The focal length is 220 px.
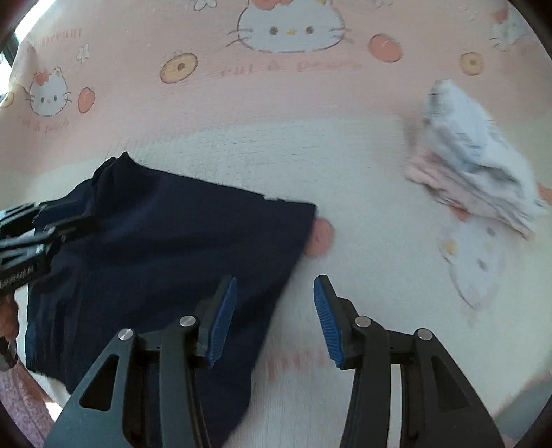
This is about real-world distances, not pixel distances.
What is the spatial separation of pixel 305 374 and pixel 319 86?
0.944ft

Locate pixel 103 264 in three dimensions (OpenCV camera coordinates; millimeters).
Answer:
(-152, 34, 144)

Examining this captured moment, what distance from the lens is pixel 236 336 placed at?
128 mm

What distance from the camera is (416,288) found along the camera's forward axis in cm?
12.9

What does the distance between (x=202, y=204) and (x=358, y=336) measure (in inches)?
5.63

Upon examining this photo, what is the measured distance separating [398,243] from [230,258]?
0.123 metres

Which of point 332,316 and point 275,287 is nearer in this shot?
point 332,316

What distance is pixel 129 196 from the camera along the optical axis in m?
0.175

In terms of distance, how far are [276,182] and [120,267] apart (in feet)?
0.489

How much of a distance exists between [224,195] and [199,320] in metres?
0.114

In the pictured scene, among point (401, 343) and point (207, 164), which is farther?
point (207, 164)

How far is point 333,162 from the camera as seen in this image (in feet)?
0.573

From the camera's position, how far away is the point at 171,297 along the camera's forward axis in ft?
0.427

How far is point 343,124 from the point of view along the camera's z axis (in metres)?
0.194

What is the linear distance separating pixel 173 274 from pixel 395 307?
0.156 m

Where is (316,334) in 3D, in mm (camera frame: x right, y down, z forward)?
(27, 73, 128)

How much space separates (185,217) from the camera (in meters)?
0.158

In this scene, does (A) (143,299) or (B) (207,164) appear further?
(B) (207,164)

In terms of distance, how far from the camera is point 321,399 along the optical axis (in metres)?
0.107

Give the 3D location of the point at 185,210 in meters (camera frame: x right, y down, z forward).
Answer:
(-0.072, -0.011, 0.162)

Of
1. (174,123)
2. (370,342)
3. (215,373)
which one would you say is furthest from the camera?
(174,123)

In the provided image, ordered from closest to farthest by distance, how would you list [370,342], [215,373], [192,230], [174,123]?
[370,342] → [215,373] → [192,230] → [174,123]

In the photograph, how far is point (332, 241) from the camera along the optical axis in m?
0.149
